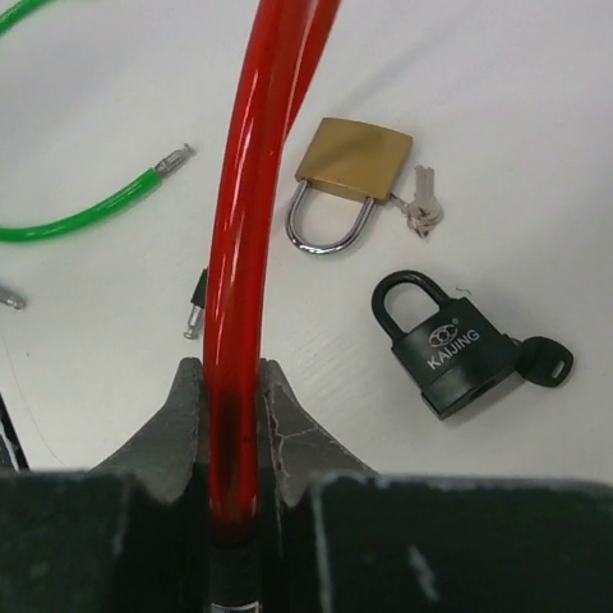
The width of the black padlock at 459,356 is 5.1 centimeters.
